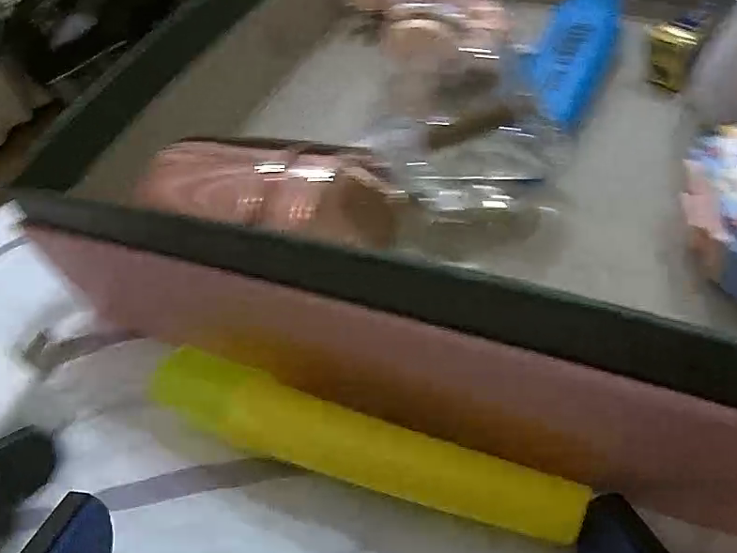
For my lab report, what is the width of the yellow highlighter at x=229, y=400?
Around 0.014 m.

Find the distance between the yellow highlighter at x=229, y=400 and the camera.
Around 0.129 m.

